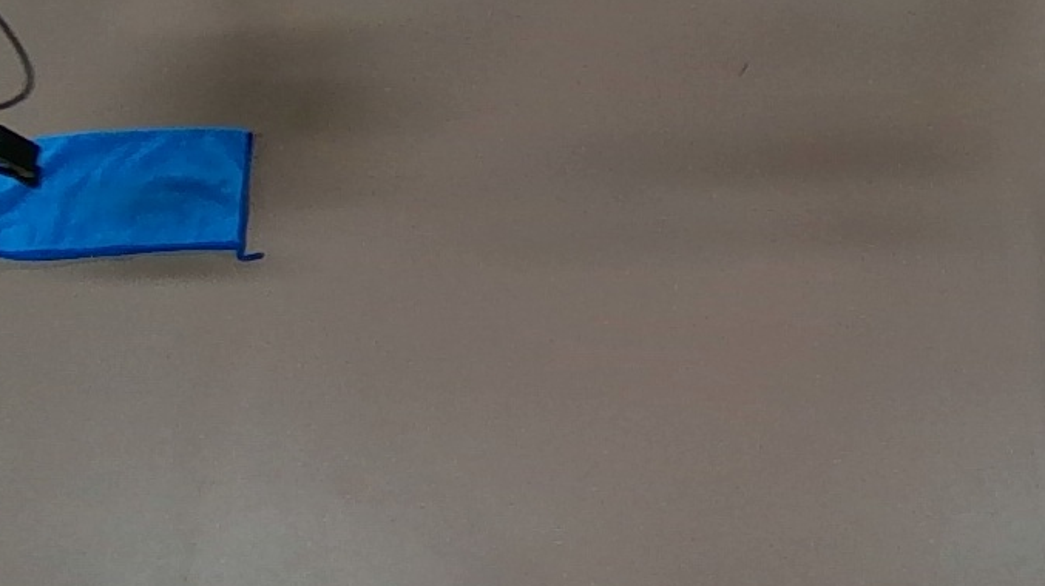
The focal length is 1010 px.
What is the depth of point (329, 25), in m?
1.237
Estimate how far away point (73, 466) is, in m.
1.057
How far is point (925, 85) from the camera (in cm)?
118.9
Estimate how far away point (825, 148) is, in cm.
116.3
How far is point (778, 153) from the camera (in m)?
1.162
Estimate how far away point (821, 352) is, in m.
1.078
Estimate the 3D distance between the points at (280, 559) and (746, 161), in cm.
65.2
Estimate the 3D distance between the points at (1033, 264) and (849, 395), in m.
0.258
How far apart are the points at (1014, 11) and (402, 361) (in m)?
0.835
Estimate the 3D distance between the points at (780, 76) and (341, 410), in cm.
62.5
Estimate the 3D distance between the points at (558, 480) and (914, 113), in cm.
58.2
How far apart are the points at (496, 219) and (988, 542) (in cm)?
61.6
